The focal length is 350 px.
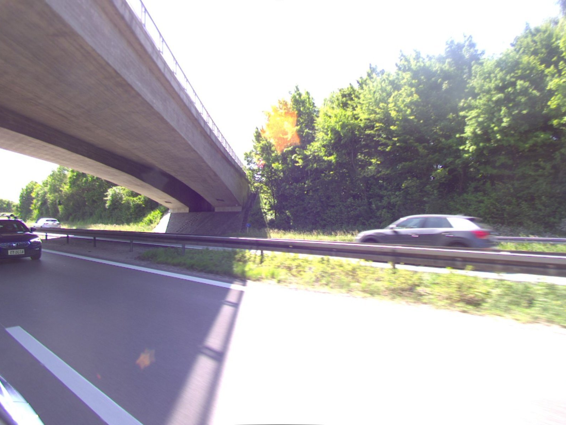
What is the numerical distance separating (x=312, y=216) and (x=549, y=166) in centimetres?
1959

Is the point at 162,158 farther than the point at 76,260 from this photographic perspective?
Yes

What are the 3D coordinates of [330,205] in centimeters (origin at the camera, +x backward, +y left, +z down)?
(-3506, -473, -63)

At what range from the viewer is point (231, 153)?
36.9 meters

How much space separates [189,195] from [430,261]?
2091 inches

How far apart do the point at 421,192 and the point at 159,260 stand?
24245 millimetres

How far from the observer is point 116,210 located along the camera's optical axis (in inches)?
2600

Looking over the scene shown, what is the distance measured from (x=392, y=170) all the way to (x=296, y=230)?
456 inches

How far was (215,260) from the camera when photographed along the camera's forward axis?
32.7ft

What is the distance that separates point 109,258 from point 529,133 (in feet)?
94.8

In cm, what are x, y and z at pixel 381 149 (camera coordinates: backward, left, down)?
(-3401, -951, -588)

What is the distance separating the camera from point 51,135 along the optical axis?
2343cm

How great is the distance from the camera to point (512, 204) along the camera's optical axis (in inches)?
968

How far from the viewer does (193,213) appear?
55.0 metres

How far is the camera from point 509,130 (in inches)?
989

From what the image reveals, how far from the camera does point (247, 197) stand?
2107 inches

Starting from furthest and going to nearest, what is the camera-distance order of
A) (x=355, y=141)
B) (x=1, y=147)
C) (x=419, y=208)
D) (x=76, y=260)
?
(x=355, y=141), (x=419, y=208), (x=1, y=147), (x=76, y=260)

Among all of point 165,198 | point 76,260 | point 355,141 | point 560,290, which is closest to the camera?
point 560,290

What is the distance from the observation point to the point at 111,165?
1254 inches

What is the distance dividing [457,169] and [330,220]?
38.9 ft

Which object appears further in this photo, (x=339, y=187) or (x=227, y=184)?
(x=227, y=184)

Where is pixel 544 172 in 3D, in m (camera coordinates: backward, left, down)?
(-23.05, -17.05, -2.53)

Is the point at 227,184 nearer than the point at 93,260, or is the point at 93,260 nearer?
the point at 93,260
